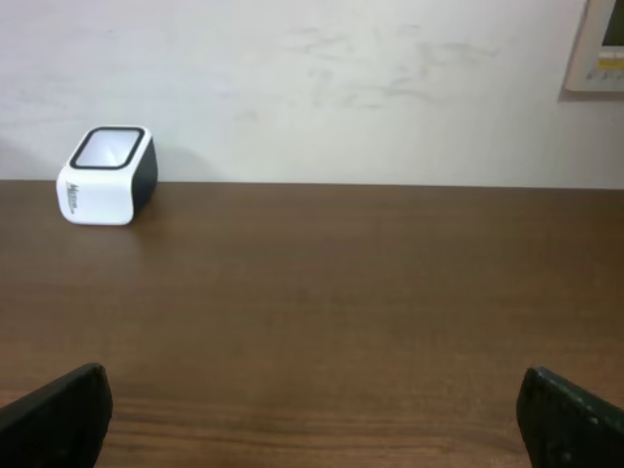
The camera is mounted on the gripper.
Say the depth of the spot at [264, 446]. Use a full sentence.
The picture puts the spot at [264, 446] at a depth of 0.266m.

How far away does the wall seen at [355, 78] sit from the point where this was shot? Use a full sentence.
From where the picture was taken, the wall seen at [355, 78] is about 0.563m away.

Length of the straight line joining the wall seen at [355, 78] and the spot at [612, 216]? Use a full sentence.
The distance separating the wall seen at [355, 78] and the spot at [612, 216] is roughly 0.387m.

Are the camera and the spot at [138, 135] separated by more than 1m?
nope

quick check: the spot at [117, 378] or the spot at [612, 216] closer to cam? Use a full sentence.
Between the spot at [612, 216] and the spot at [117, 378], the nearer to the camera turns out to be the spot at [117, 378].

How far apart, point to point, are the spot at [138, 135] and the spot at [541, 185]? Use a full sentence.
The direct distance between the spot at [138, 135] and the spot at [541, 185] works out to 0.583m.

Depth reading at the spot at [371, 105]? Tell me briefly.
The spot at [371, 105] is at a depth of 0.582m.

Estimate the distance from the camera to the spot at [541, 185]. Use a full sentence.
The distance from the camera to the spot at [541, 185] is 0.637m.

